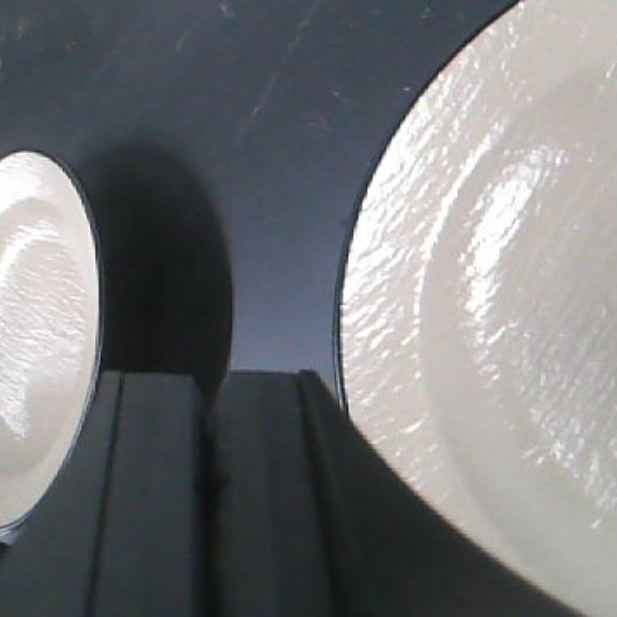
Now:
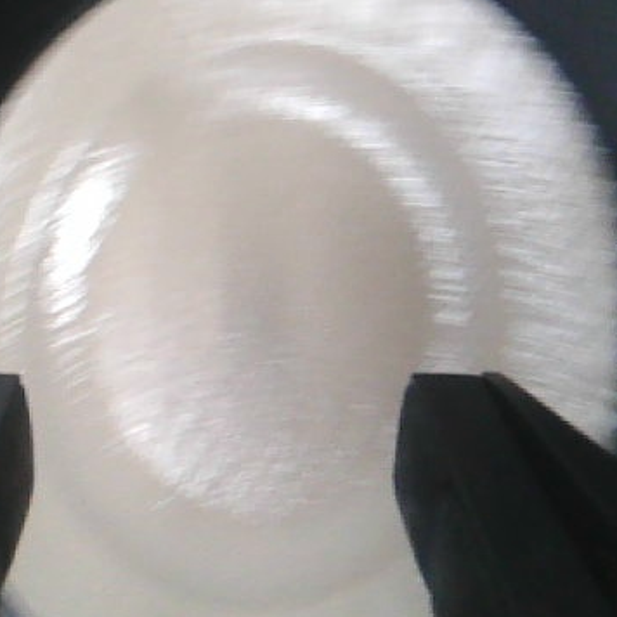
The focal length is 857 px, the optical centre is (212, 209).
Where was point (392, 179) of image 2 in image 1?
out of view
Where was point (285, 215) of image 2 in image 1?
out of view
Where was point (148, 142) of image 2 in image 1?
[609, 139]
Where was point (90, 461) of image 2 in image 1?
[517, 470]
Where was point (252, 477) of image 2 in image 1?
out of view
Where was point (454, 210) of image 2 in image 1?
out of view
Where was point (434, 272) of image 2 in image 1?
out of view
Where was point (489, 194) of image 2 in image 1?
out of view
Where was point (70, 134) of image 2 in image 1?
[514, 126]
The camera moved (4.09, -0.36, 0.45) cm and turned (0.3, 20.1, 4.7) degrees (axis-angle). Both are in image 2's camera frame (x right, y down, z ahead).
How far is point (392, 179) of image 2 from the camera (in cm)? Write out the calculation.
Same point in image 1: out of view, so can't triangulate
Depth ~ 23.0 cm
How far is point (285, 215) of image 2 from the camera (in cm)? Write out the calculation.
Same point in image 1: out of view, so can't triangulate
Depth ~ 25.3 cm
